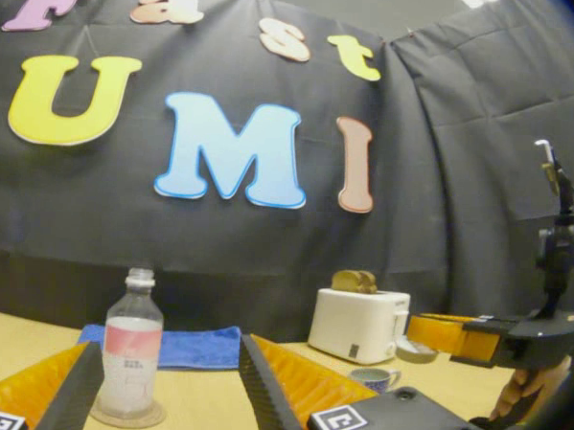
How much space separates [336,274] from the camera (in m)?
0.725

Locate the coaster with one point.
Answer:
(127,416)

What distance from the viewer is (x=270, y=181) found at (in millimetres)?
761

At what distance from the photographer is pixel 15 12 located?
0.477 metres

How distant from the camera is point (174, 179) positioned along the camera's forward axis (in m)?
0.643

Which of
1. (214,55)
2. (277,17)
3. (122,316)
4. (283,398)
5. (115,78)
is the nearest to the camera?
(283,398)

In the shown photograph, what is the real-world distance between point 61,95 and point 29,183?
273 mm

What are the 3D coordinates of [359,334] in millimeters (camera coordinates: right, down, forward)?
(171, 269, 585)

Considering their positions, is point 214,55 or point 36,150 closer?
point 36,150

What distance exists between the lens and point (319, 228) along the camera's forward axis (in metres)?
0.812

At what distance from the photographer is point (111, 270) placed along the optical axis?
1.809 feet

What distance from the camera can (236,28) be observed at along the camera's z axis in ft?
2.755

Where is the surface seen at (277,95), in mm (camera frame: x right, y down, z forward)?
(-5, -391, 841)

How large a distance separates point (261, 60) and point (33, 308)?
996 mm

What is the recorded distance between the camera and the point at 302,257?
30.54 inches

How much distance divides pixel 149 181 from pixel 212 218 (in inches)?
6.70

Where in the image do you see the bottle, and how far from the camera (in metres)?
[131,348], 0.252 metres

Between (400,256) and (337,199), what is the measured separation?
0.325 metres

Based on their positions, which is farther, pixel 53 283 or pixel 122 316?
pixel 53 283
